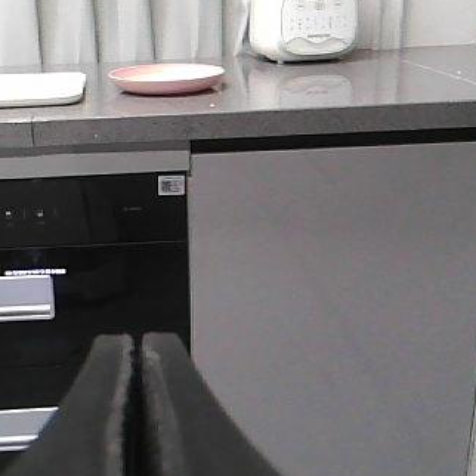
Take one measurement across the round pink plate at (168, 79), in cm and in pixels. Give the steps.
True span ~ 17.5 cm
Opposite edges: (111, 79), (219, 79)
Span in the image = 219 - 111 = 108 px
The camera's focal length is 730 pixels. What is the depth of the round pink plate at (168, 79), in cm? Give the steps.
Distance from the camera = focal length * true span / span in the image = 730 * 17.5 / 108 = 118.3 cm
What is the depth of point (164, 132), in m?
1.046
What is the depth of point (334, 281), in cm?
113.2
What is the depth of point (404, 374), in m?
1.191
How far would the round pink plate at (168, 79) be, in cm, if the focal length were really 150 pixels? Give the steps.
Distance from the camera = focal length * true span / span in the image = 150 * 17.5 / 108 = 24.3 cm
